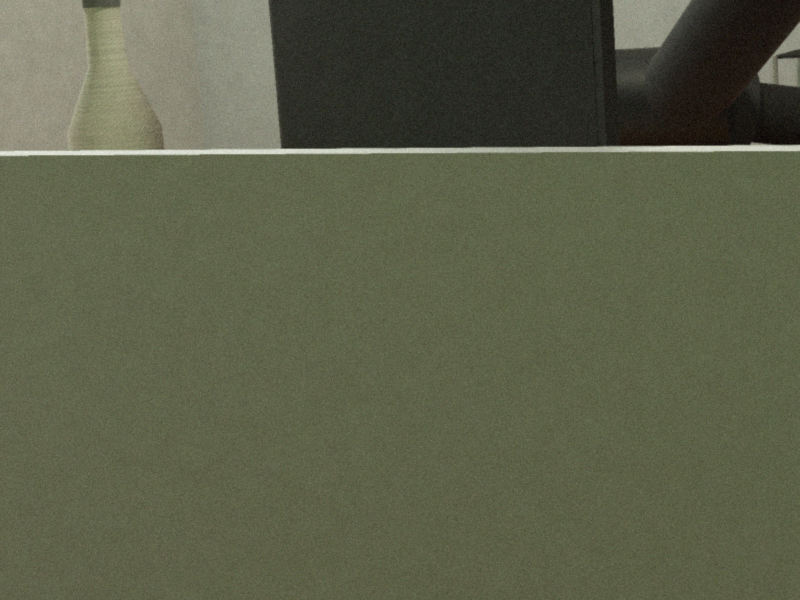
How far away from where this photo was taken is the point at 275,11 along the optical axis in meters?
1.412

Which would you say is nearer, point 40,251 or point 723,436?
point 723,436

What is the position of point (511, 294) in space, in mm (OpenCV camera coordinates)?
(55, -3, 813)

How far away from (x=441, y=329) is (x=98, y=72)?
57.1 cm

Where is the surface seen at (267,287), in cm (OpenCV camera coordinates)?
(-7.2, -0.7, 89.3)

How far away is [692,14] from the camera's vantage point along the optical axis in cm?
139.3

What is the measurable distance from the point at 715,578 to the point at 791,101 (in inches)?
33.99

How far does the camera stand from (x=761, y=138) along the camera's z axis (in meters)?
1.568

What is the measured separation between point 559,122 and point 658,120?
62.4cm

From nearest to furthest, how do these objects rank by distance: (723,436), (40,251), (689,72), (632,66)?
(723,436)
(40,251)
(689,72)
(632,66)

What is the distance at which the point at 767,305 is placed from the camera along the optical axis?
74.3 cm

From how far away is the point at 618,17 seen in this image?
4.245m

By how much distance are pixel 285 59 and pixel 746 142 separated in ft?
1.487

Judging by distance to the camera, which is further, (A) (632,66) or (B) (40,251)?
(A) (632,66)

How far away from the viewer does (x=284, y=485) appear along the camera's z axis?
0.915 m

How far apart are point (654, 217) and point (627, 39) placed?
3.569 metres

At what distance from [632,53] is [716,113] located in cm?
11.1

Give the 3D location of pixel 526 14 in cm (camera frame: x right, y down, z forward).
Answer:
(7.3, -16.4, 94.8)

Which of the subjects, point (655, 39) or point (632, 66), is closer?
point (632, 66)

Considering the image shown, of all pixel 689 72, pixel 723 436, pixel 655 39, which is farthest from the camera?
pixel 655 39

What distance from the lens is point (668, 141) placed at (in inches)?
60.57

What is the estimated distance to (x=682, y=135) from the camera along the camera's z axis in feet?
5.012

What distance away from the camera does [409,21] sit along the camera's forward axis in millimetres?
1122
